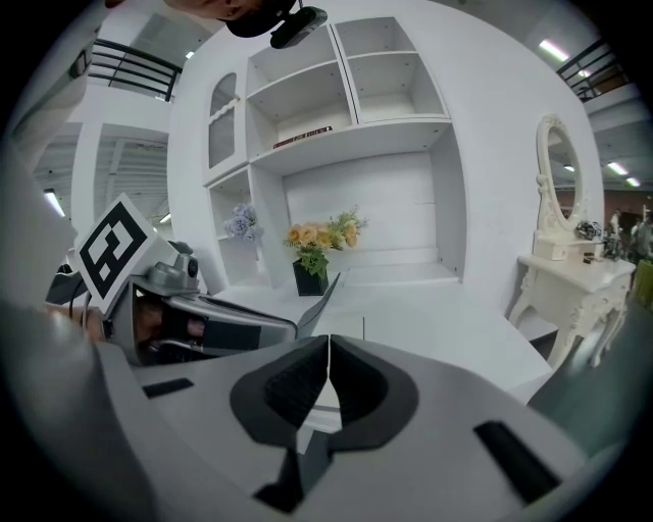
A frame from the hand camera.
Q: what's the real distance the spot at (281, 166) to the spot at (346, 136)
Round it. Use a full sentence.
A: As the crow flies, the spot at (281, 166) to the spot at (346, 136) is 32 centimetres.
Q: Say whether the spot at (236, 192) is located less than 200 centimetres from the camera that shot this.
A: Yes.
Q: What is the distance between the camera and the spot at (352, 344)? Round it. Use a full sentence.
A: By my estimate, the spot at (352, 344) is 9 centimetres from the camera.
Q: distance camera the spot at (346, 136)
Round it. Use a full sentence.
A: Measured from the camera, the spot at (346, 136) is 41 centimetres away.
